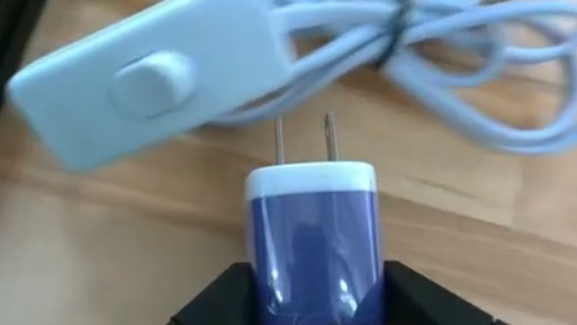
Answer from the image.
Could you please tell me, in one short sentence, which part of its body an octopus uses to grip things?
An octopus grips things with the suckers on its arms.
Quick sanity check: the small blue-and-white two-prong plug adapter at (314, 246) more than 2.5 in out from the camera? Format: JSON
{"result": true}
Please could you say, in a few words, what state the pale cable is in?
Looped and tied in a bundle
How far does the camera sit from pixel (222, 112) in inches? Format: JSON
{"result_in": 4.1}
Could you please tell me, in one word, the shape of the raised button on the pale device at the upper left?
Round
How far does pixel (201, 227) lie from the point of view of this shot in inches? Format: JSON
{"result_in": 4.9}
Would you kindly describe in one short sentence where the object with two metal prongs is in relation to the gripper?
It is between the gripper's dark fingers at the bottom of the photo.
